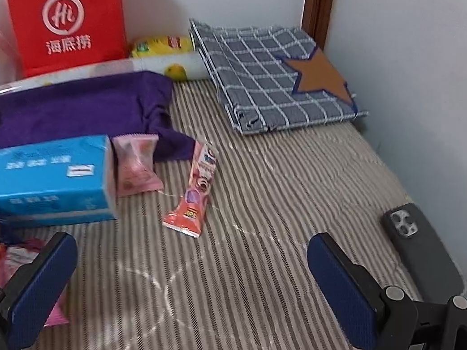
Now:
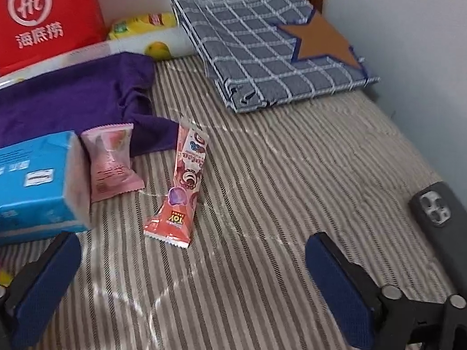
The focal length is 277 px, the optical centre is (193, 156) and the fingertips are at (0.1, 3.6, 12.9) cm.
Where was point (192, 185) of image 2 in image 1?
[204, 189]
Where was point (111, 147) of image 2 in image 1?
[139, 152]
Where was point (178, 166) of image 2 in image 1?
[194, 173]
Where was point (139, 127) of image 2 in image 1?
[161, 138]
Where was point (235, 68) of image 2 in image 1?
[243, 96]
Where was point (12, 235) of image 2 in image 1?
[49, 218]
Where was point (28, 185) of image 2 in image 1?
[71, 175]
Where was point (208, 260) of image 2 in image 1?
[214, 248]
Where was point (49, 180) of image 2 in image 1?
[90, 173]
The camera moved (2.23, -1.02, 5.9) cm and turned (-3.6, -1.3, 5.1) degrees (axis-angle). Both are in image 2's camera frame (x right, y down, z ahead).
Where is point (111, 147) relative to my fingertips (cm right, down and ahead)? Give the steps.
Same point in image 1: (139, 152)
Lens distortion: too large to triangulate
Depth by eye ≈ 25.1 cm
Right of the camera ≈ -7.7 cm
Down from the camera ≈ -0.9 cm
From the fingertips = (right, down, depth) - fingertips = (-7.7, -0.9, 25.1) - (0.1, 3.6, 12.9) = (-7.8, -4.5, 12.2) cm
Is that point where the fingertips would close? no
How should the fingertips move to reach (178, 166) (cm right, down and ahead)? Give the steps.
Same point in image 1: (194, 173)
Lens distortion: small
With the camera's turn undone = (194, 173) rotated by (3.6, 1.3, -5.1) degrees = (201, 155)
Parallax in x = 201 - 178 = 23 px
Pixels from centre = 201 - 193 = 8 px
Depth = (focal length * move right - pixels from centre * move ahead) / parallax = (277 * 2.23 - 8 * 5.9) / 23 = (617.71 - 47.2) / 23 = 570.51 / 23 = 24.8 cm
Right of the camera = (x - centre x) * depth / focal length = (178 - 193) * 24.8 / 277 = -1.3 cm
Down from the camera = (y - centre y) * depth / focal length = (166 - 156) * 24.8 / 277 = 0.9 cm
From the fingertips = (right, down, depth) - fingertips = (-1.3, 0.9, 24.8) - (0.1, 3.6, 12.9) = (-1.4, -2.7, 11.9) cm
Is that point where the fingertips would close? no
